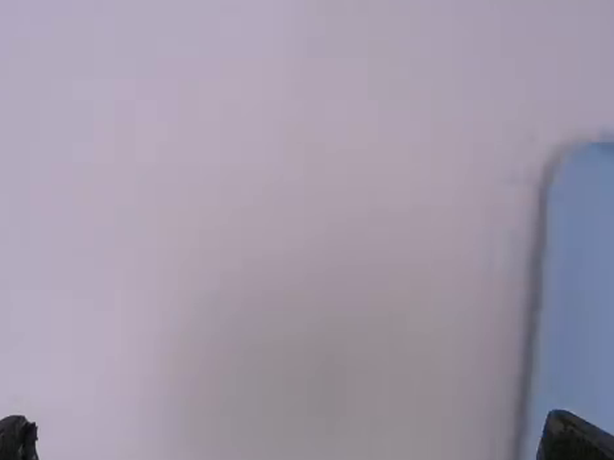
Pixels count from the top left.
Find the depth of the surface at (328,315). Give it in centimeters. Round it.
From the viewpoint of this photo, the surface at (328,315) is 23 cm away.
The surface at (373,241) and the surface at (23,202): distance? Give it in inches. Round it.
The straight-line distance between the surface at (373,241) and the surface at (23,202) is 6 in.
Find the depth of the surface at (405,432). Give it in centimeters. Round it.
The estimated depth of the surface at (405,432) from the camera is 22 cm.
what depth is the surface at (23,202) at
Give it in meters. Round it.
The range from the camera to the surface at (23,202) is 0.22 m.
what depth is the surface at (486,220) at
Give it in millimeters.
From the lens, the surface at (486,220) is about 244 mm away.
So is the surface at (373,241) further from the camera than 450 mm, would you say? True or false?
false
